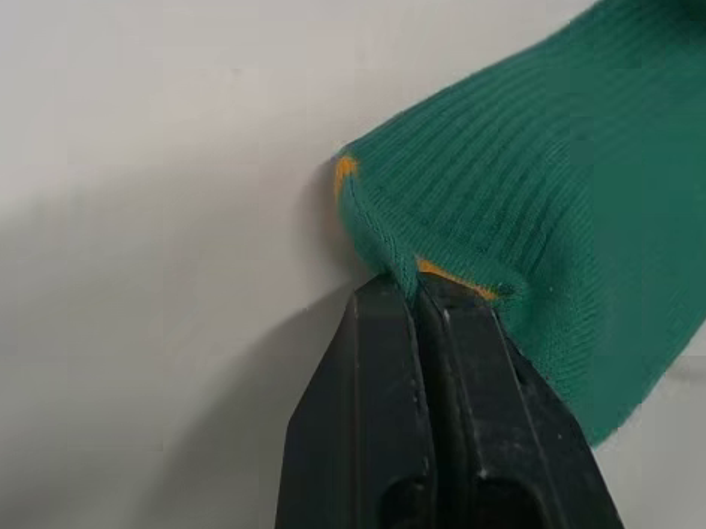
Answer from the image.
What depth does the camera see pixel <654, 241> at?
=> Roughly 12.6 cm.
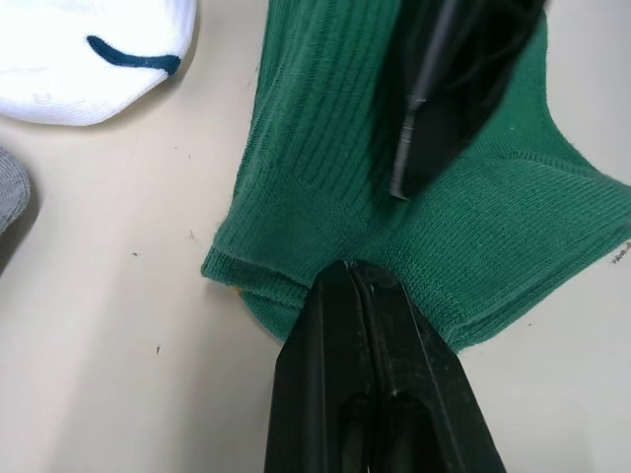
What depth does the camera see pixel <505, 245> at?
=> Roughly 9.2 cm.
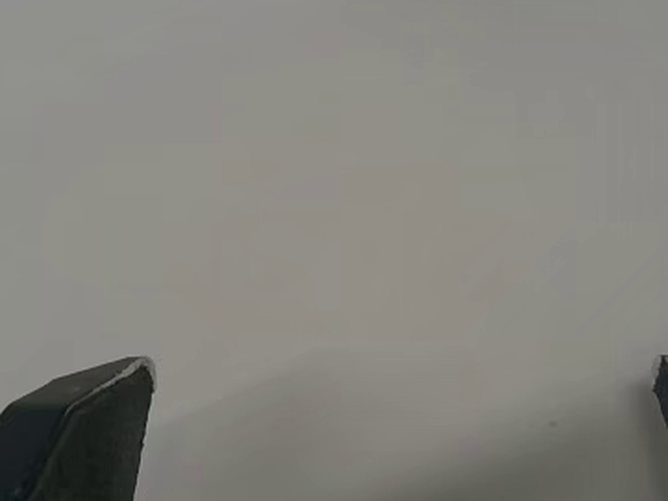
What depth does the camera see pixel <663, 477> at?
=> Roughly 10.2 cm.
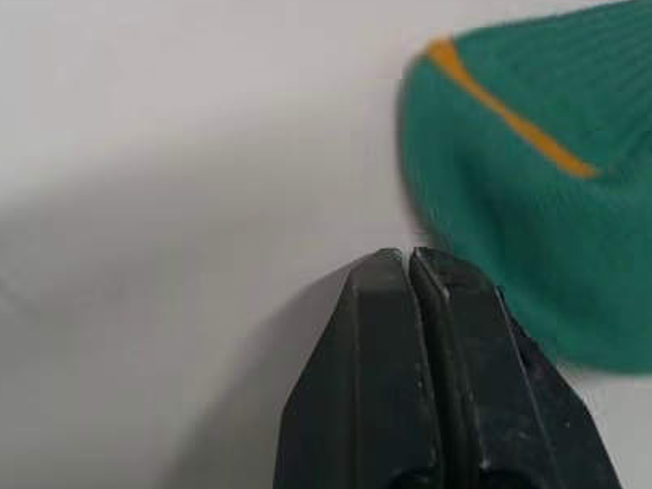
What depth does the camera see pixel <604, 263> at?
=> Roughly 10.2 cm.
